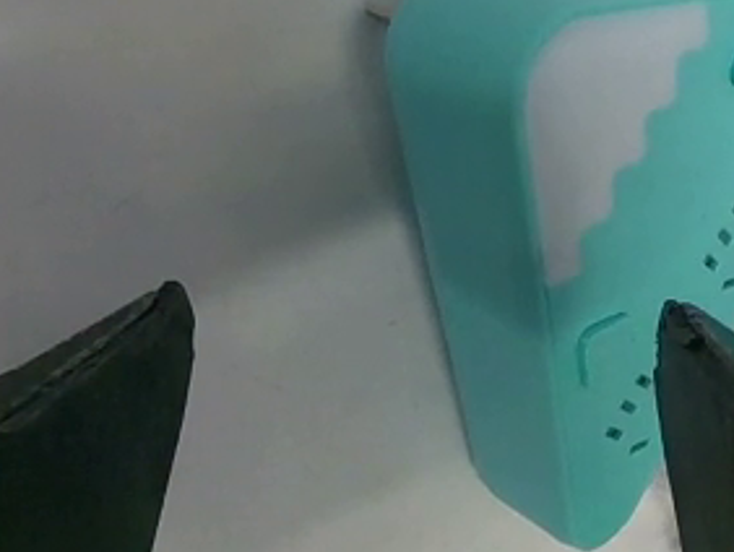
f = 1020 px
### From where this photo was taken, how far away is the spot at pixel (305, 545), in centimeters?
22.8 centimeters.

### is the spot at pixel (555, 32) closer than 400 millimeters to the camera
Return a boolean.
True

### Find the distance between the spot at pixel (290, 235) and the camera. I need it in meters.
0.199 meters.

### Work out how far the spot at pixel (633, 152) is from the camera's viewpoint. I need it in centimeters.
17.7 centimeters.

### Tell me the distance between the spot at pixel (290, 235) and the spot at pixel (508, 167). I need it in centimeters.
5.1 centimeters.

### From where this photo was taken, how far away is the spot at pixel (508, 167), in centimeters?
16.5 centimeters.

